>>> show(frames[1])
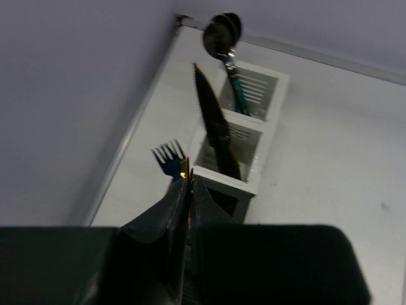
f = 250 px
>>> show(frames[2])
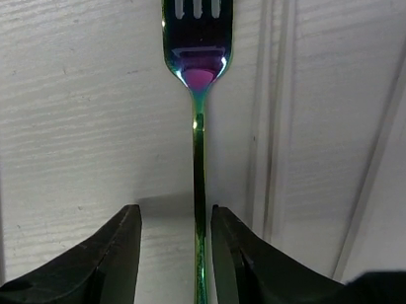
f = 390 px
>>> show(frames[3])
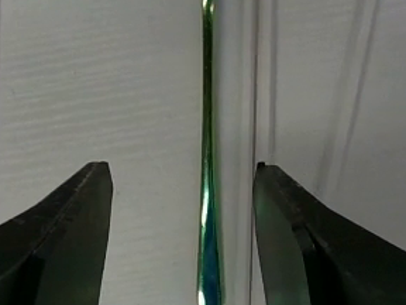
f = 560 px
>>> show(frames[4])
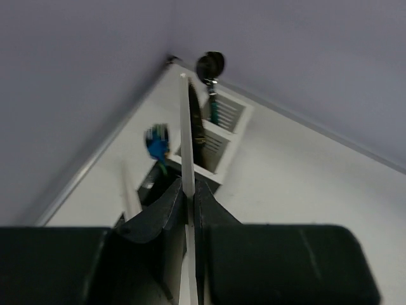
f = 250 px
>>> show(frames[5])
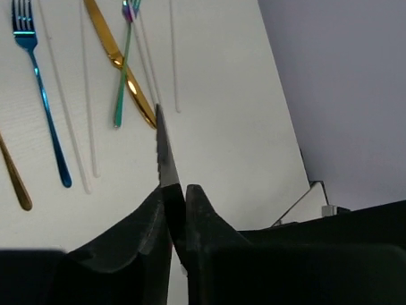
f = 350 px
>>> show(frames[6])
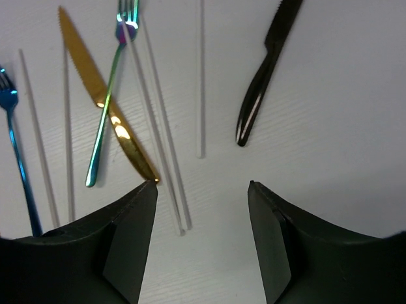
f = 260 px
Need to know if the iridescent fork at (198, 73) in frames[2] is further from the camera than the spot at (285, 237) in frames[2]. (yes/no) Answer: no
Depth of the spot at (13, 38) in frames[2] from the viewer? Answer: 130 millimetres
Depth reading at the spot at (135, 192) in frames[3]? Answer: 232 millimetres
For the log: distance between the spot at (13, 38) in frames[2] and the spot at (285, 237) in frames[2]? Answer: 125 millimetres
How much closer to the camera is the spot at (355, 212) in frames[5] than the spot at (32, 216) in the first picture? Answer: 187 millimetres
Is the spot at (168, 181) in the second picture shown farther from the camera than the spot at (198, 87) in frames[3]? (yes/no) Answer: no
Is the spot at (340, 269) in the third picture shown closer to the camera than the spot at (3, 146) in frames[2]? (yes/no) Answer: yes
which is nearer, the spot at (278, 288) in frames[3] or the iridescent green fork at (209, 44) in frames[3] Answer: the spot at (278, 288) in frames[3]
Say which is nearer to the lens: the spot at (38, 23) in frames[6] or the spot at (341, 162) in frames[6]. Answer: the spot at (341, 162) in frames[6]
